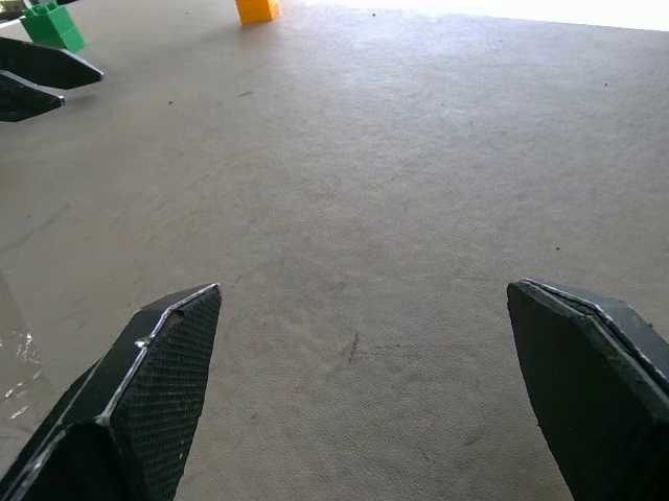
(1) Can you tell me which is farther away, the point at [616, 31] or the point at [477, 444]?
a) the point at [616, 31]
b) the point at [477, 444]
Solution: a)
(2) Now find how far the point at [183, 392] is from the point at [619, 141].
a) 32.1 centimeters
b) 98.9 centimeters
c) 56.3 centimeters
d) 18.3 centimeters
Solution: d)
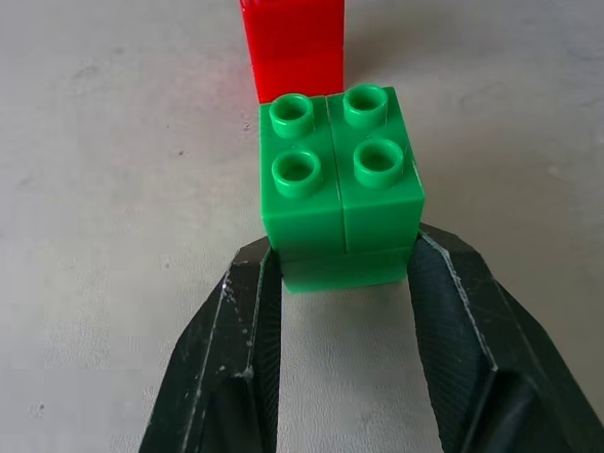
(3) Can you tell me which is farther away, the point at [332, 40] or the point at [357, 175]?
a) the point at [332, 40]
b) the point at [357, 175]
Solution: a)
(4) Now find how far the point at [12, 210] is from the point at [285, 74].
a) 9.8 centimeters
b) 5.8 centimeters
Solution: a)
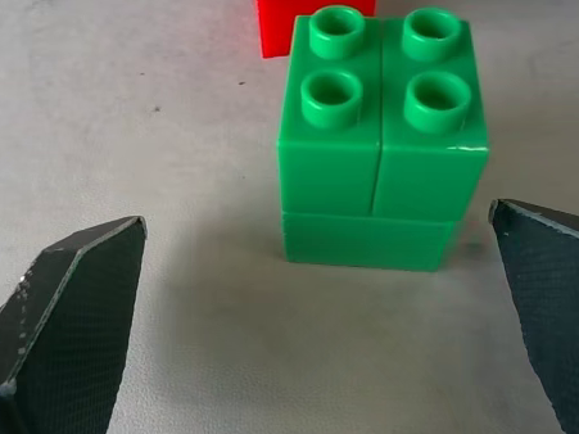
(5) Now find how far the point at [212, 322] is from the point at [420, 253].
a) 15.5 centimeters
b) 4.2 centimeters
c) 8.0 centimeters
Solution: b)
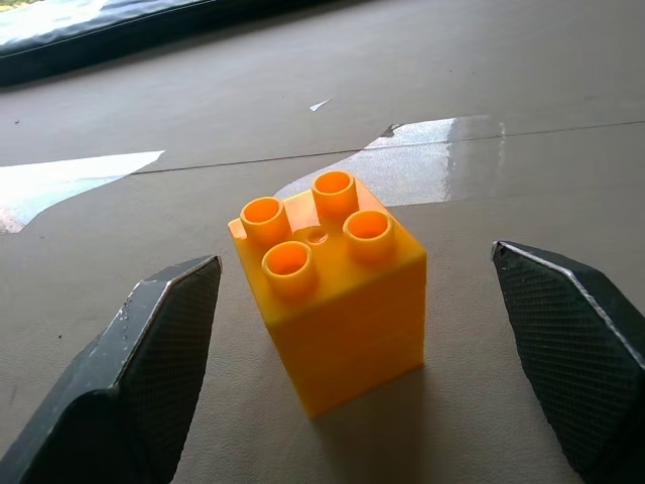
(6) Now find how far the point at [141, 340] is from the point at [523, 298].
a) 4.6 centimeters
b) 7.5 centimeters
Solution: b)
